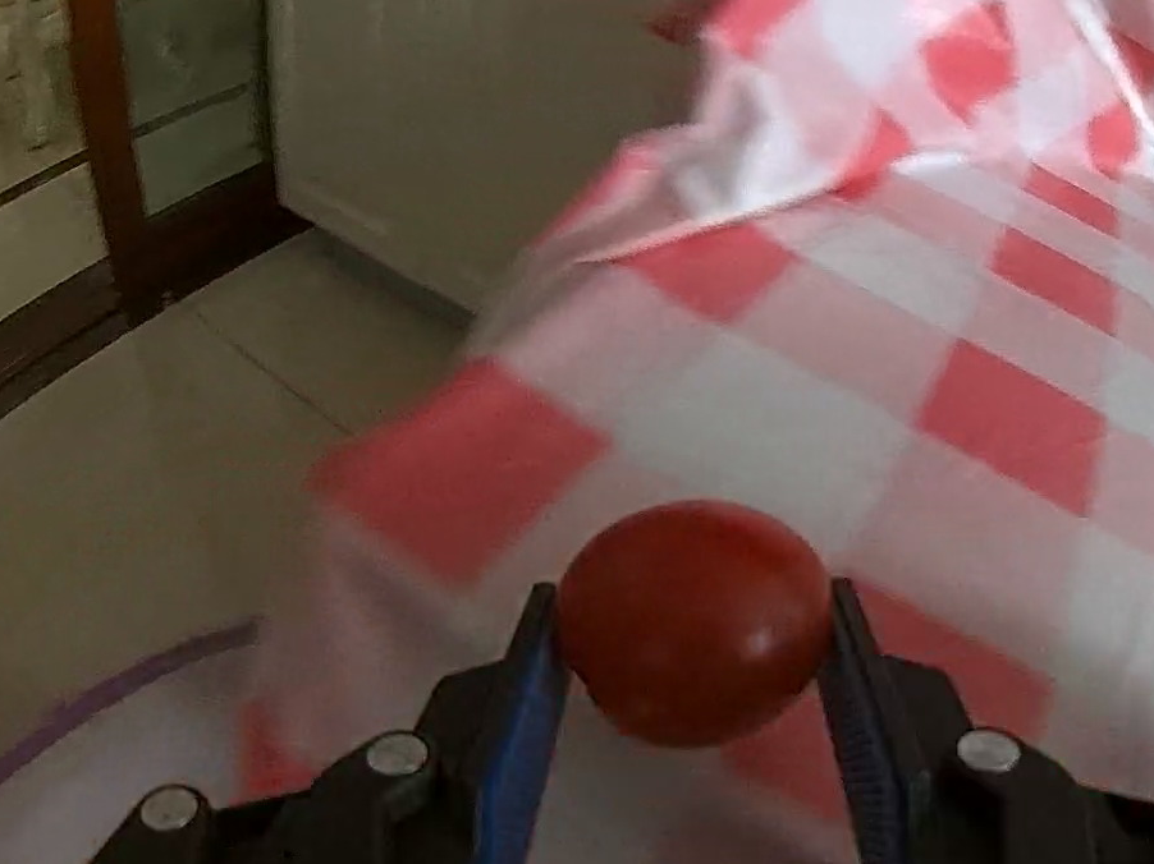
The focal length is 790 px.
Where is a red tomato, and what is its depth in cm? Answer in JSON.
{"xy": [688, 611], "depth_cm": 10.1}
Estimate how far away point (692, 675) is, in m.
0.100
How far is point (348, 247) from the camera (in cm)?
133.6
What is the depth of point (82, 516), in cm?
82.0
